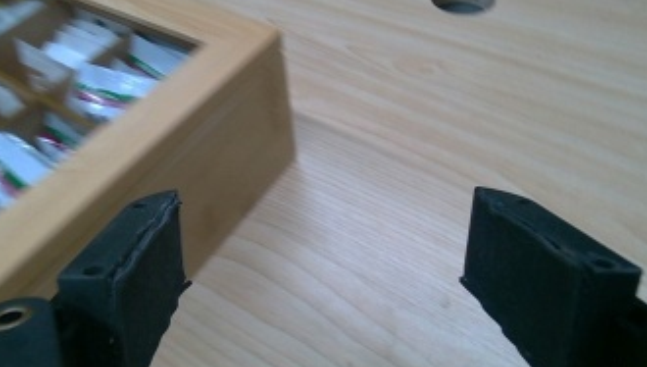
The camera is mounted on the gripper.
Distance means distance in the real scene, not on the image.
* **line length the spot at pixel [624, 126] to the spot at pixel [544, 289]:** 9.2 inches
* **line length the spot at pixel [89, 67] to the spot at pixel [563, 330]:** 8.2 inches
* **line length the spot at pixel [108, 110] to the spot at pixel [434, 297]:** 6.7 inches
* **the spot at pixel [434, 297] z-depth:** 7.9 inches
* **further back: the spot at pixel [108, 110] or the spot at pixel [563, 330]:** the spot at pixel [108, 110]
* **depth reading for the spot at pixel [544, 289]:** 3.1 inches
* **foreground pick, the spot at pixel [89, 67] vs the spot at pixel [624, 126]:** the spot at pixel [89, 67]
